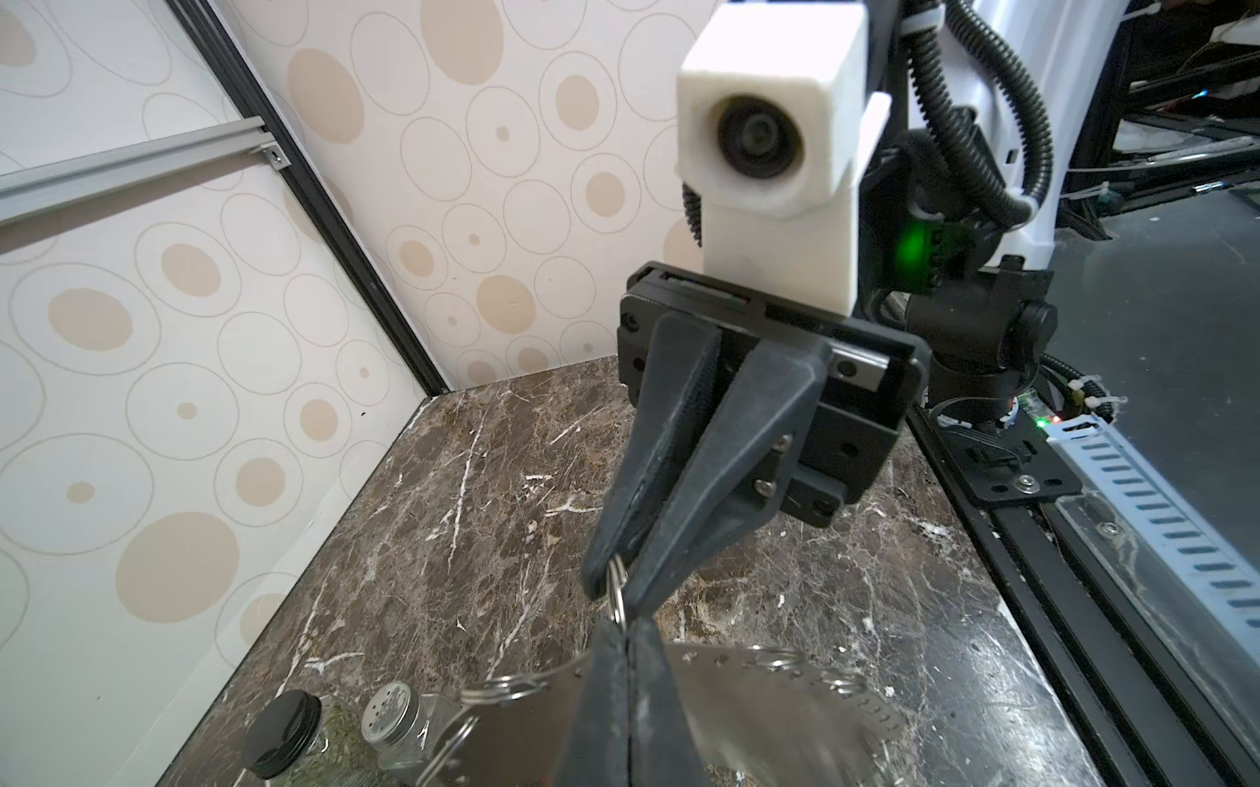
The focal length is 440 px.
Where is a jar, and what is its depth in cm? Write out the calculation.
Pixel: (404, 723)
Endpoints: (366, 706), (433, 745)
Span in the image = sqrt((433 - 366)**2 + (745 - 706)**2) = 78 px
True span ~ 4.9 cm
Depth = focal length * true span / span in the image = 440 * 4.9 / 78 = 27.6 cm
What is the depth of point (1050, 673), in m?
0.265
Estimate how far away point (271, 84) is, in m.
0.609
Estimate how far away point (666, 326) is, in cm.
13.9
